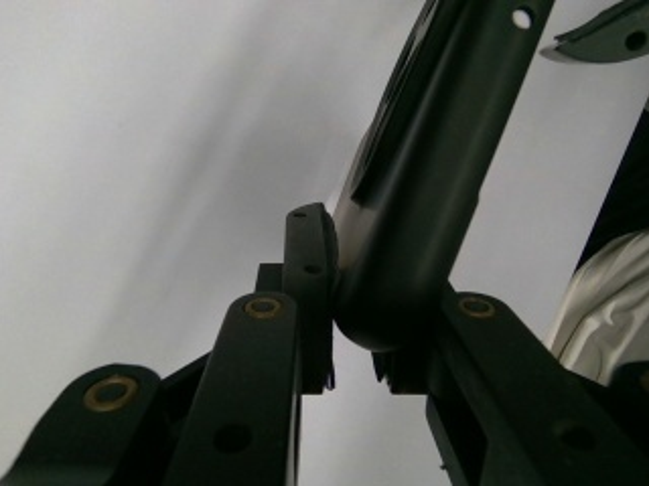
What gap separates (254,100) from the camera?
23.9cm

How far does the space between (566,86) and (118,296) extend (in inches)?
11.13

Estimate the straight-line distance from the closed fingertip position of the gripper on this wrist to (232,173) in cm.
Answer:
14.2

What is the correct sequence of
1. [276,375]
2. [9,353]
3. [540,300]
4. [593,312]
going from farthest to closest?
[593,312]
[540,300]
[9,353]
[276,375]

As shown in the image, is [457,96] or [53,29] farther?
[53,29]

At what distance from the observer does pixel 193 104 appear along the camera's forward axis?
0.770ft

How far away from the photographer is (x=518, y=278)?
10.05 inches

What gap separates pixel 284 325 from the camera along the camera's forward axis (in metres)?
0.073

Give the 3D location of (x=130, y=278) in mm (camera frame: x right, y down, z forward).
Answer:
(-101, 18, 226)

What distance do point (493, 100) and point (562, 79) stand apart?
0.234m

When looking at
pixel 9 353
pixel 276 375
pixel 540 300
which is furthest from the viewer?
pixel 540 300

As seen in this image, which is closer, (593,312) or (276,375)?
(276,375)

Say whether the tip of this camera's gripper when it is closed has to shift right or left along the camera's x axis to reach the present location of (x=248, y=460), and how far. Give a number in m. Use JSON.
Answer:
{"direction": "left", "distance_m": 0.016}

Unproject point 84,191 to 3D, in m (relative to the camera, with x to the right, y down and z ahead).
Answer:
(-0.125, -0.027, 0.225)

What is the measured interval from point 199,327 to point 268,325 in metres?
0.169

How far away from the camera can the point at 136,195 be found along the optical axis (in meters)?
0.228

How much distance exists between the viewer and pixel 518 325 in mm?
74

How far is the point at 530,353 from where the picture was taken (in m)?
0.066

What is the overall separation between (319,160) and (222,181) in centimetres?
5.4

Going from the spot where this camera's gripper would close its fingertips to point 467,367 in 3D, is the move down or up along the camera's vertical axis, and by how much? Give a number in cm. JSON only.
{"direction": "down", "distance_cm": 1.7}

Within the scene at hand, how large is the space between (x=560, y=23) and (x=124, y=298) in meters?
0.297

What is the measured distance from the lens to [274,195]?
0.782 feet

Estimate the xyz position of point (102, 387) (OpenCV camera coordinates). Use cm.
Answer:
(-3.1, 2.0, 6.0)

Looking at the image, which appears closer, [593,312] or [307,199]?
[307,199]

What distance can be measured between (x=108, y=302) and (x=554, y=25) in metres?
0.300

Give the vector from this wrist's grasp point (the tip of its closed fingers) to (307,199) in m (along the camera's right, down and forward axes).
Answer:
(-0.017, -0.026, 0.129)

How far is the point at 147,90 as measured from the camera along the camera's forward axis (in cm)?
23.2
